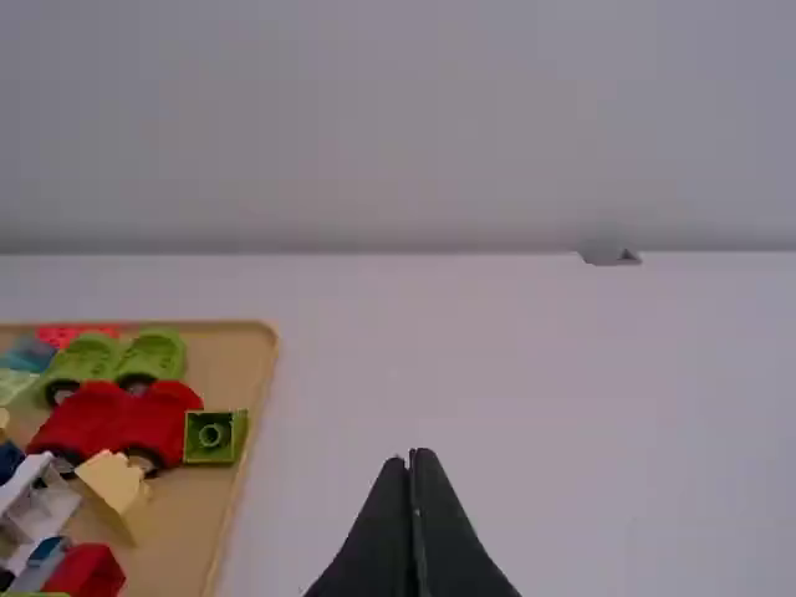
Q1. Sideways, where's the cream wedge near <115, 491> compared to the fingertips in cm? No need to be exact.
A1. left 16

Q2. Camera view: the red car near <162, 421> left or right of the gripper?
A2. left

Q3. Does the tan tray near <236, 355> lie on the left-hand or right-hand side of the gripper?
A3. left

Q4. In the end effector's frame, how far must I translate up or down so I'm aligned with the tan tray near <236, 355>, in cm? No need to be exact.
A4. down 15

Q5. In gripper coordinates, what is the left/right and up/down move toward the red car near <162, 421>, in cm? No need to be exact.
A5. left 16; down 13

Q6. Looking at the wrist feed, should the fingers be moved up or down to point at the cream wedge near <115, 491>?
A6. down

